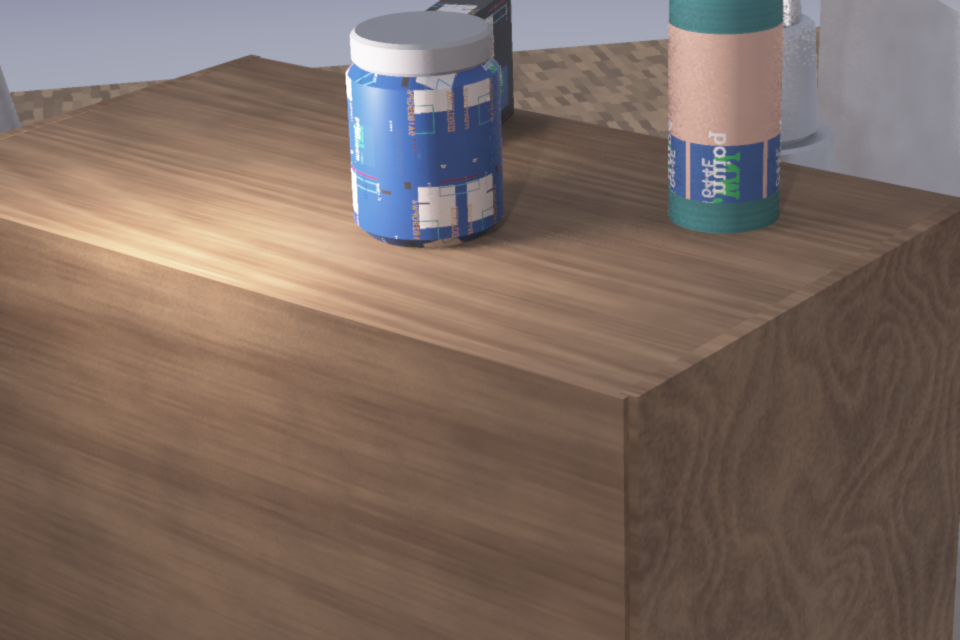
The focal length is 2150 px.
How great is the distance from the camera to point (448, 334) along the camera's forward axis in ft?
2.960

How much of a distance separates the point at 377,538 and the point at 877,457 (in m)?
0.242

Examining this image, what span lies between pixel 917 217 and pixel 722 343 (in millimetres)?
183

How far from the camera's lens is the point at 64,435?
1.084 metres

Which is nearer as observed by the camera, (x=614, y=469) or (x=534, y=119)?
(x=614, y=469)

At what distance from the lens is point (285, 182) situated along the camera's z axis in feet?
3.600

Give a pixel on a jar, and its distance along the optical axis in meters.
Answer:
[425,128], 0.973 meters

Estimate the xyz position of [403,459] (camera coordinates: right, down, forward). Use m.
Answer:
(-0.033, 0.060, 0.927)

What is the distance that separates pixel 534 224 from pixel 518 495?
181mm

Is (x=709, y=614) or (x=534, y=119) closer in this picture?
(x=709, y=614)

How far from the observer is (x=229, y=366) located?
3.225ft

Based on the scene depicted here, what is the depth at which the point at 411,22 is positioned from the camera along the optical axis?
100.0 cm

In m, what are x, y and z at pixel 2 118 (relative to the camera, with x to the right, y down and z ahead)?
(-0.336, -0.142, 1.509)

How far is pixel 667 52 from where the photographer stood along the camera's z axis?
6.038 m

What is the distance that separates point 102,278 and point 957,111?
0.654 metres

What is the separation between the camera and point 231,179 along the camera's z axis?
110.5cm

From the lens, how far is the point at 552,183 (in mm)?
1082

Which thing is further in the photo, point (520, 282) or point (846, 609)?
point (846, 609)
